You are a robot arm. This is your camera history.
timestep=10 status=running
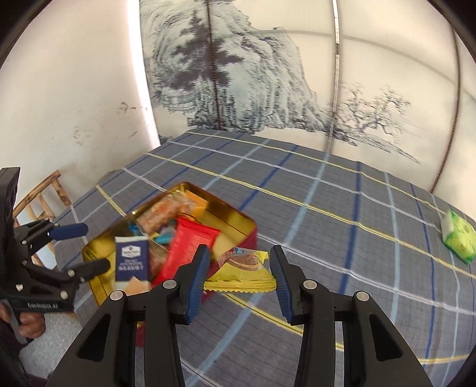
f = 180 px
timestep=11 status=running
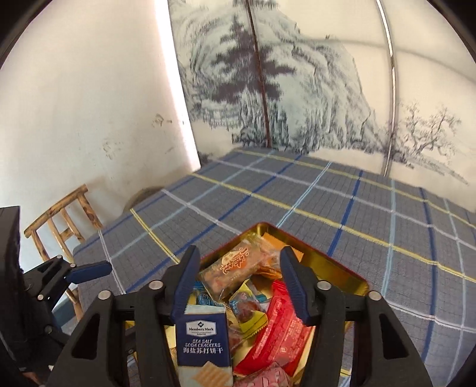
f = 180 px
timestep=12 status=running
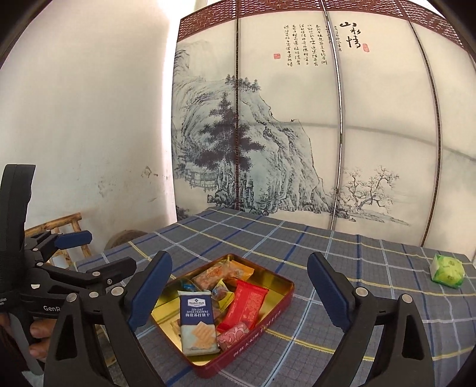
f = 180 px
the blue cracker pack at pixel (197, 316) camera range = 247 mm
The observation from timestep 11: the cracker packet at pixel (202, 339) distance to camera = 137 mm
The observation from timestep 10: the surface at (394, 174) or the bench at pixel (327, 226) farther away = the surface at (394, 174)
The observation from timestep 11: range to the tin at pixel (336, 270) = 184 mm
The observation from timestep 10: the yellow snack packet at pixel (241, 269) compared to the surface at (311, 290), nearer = the surface at (311, 290)
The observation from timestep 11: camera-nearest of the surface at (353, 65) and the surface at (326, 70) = the surface at (353, 65)
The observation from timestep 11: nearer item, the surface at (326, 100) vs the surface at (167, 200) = the surface at (167, 200)
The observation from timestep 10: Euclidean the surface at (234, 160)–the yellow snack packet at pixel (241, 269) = 416 mm
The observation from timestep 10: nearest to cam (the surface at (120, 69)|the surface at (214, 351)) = the surface at (214, 351)
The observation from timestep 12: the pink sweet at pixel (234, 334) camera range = 216 mm
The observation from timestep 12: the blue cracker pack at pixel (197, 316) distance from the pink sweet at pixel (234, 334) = 68 mm
